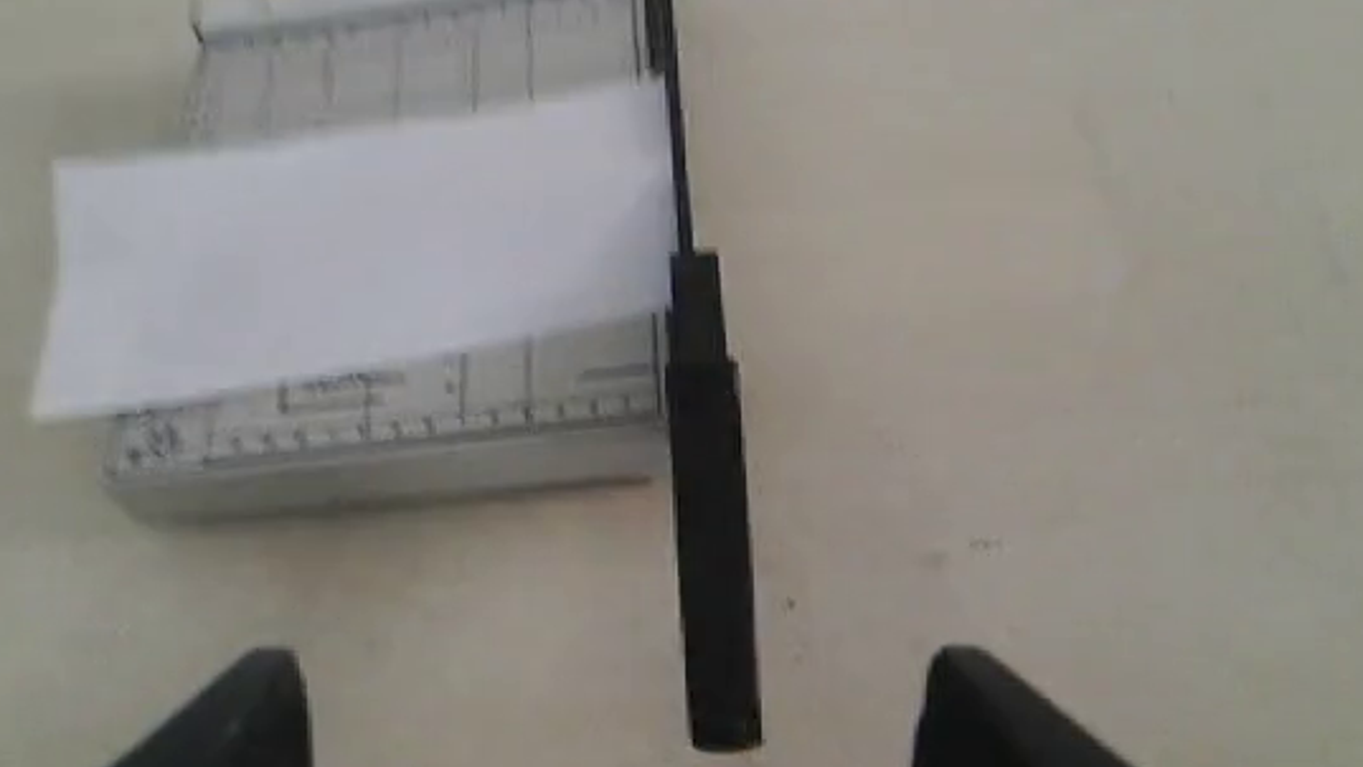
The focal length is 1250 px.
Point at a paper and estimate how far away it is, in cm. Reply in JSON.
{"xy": [328, 252], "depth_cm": 42.1}
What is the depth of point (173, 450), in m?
0.39
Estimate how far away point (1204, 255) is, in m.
0.41
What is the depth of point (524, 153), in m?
0.43
